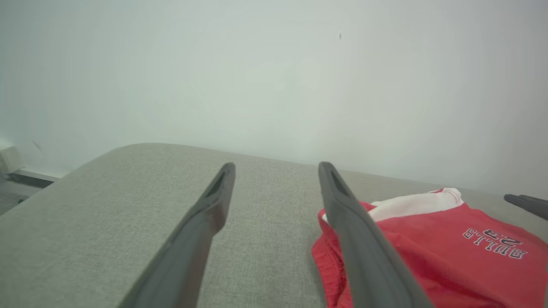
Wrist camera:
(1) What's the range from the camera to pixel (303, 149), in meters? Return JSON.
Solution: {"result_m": 0.579}
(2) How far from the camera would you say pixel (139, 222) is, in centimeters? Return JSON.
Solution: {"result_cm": 23.4}
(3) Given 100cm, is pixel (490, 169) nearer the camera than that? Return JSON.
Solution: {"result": true}
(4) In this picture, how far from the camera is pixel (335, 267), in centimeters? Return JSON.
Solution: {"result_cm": 18.5}
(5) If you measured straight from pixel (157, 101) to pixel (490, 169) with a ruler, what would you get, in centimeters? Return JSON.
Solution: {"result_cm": 93.6}
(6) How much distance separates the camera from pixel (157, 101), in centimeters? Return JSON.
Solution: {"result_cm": 54.9}
